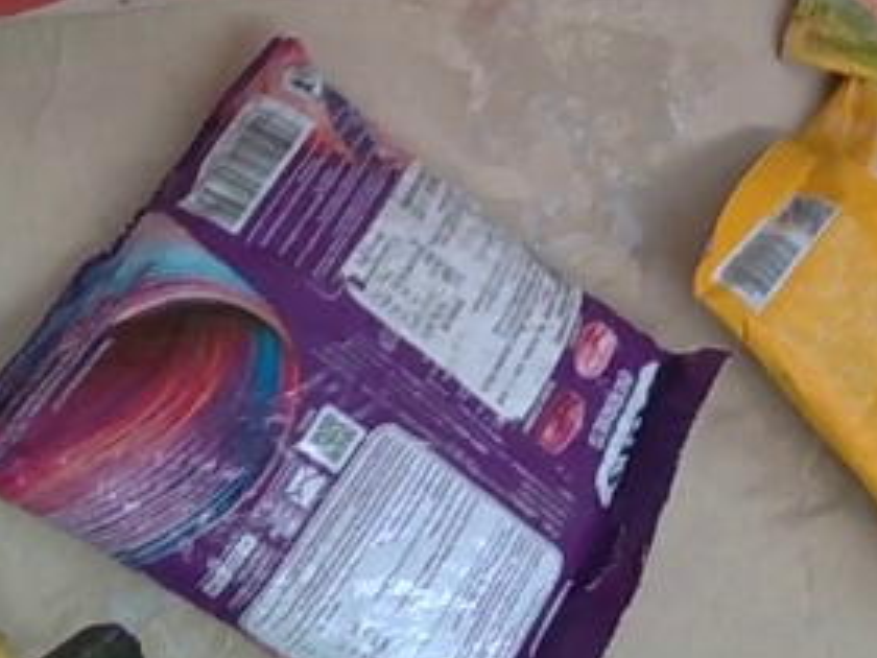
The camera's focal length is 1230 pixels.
(1) For a two-finger grasp, how wide is the purple packet at 339,408?
1. 0.15 m
2. 0.10 m
3. 0.23 m
Solution: 1
(2) Quick one: depth of the purple packet at 339,408?
1. 0.28 m
2. 0.13 m
Solution: 1
